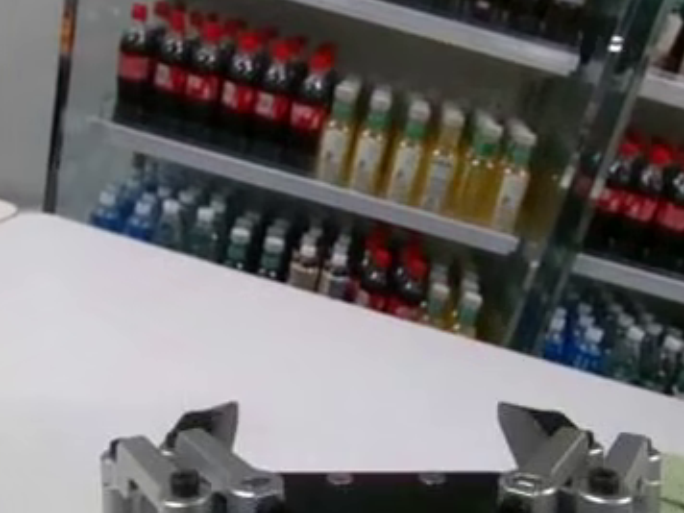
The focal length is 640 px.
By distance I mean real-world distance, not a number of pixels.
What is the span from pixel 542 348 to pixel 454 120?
19.97 inches

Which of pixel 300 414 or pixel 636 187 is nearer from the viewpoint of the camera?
pixel 300 414

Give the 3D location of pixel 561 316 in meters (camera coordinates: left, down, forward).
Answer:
(-0.473, 0.128, 1.367)

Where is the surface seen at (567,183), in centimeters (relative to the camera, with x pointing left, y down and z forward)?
(-40.5, -13.1, 114.3)

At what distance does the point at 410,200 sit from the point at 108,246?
2.682 ft

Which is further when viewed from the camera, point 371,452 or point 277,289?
point 277,289

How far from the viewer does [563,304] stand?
4.824 feet

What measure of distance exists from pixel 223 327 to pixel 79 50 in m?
1.03

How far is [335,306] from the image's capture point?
570 millimetres

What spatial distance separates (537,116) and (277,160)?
1.877ft

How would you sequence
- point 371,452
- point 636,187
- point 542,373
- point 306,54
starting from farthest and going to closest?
point 306,54 > point 636,187 > point 542,373 > point 371,452

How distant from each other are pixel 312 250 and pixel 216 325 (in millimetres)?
851

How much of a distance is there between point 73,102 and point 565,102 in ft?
3.23

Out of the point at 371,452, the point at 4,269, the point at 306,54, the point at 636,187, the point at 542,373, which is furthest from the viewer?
the point at 306,54

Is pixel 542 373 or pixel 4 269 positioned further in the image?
pixel 542 373

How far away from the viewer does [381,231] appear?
1470 mm

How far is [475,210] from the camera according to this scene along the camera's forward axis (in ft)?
4.22

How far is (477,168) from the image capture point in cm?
126.4

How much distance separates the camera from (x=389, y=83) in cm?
151.5

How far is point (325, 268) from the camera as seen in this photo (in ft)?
4.38

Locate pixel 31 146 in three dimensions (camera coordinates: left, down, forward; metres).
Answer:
(0.984, -0.346, 1.992)

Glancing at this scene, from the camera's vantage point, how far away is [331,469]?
0.37m

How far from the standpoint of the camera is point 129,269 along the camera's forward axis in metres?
0.53
